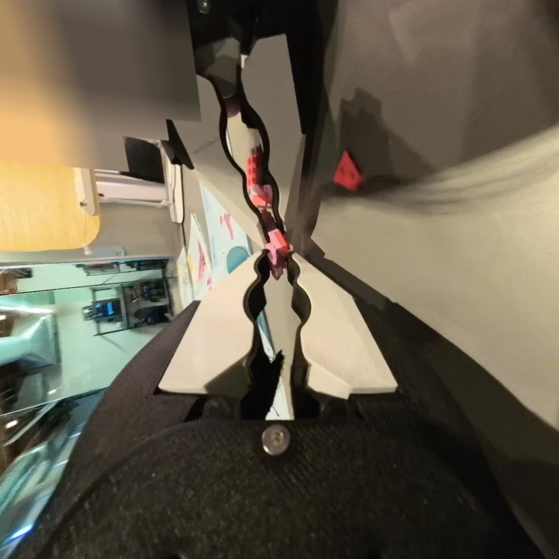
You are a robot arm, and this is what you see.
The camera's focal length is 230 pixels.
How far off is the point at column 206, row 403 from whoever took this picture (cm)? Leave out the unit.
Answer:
6.1
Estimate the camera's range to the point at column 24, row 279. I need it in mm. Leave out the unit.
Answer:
4212
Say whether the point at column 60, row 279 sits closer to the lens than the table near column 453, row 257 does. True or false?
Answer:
false
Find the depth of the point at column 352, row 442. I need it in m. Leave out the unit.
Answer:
0.050
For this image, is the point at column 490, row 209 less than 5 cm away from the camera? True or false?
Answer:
false
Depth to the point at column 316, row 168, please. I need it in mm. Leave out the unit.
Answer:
148
